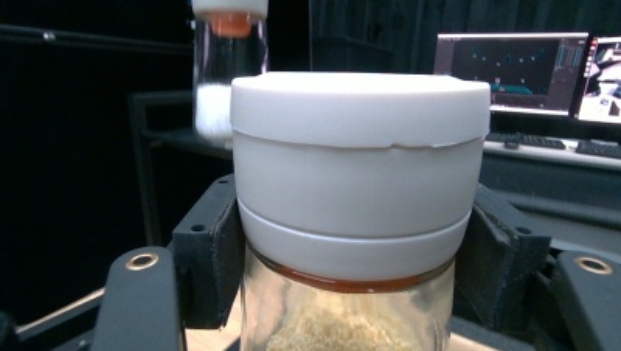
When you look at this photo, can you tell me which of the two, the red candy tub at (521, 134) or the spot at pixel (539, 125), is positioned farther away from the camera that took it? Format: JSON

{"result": null}

